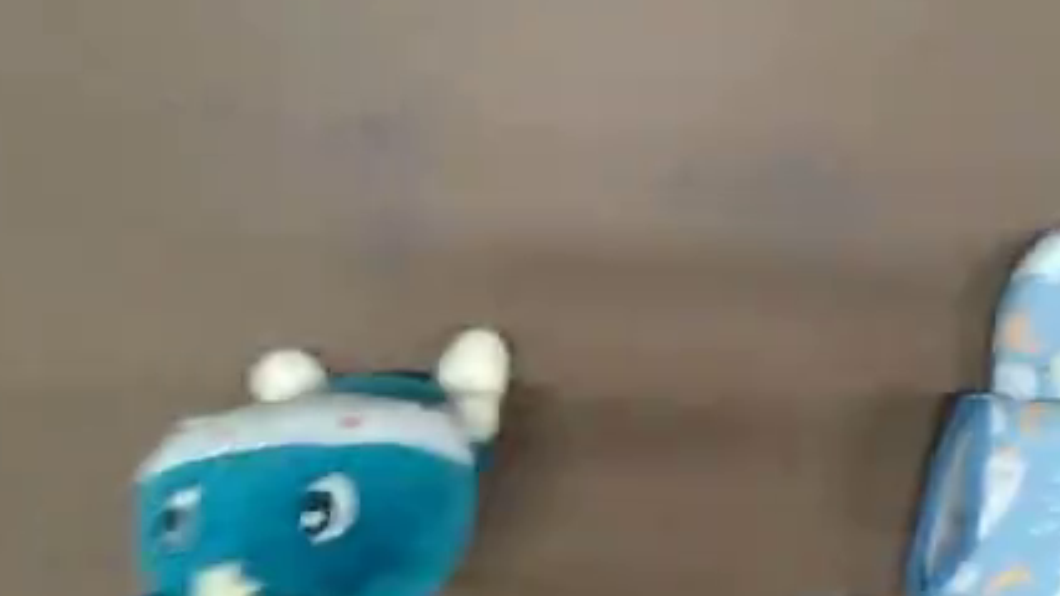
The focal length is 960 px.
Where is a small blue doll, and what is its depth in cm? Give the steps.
Location: (326, 492)
Endpoints: (138, 516), (474, 484)
Size in the image = sqrt((474 - 138)^2 + (516 - 484)^2) = 338 px
Physical size: about 13.4 cm
Depth = focal length * physical size / size in the image = 960 * 13.4 / 338 = 38.1 cm
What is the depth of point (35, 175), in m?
0.505
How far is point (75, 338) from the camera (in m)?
0.522
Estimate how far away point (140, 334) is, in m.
0.523
